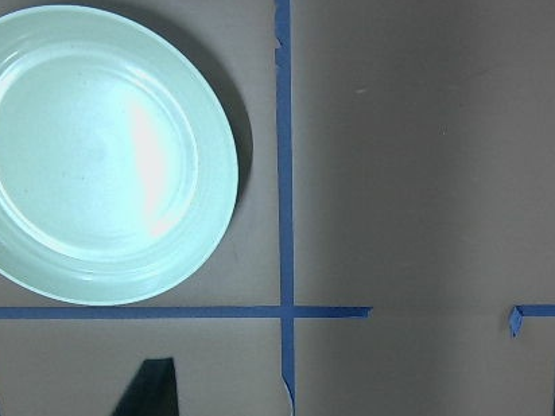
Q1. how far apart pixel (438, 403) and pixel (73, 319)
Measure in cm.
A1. 28.8 cm

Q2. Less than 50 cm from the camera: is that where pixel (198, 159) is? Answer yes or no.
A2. Yes

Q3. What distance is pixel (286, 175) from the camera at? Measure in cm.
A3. That's 43.0 cm.

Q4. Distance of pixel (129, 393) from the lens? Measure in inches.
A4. 5.0 in or so.

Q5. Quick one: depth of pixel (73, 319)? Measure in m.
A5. 0.480 m.

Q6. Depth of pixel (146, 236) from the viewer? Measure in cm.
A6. Depth: 44.2 cm.

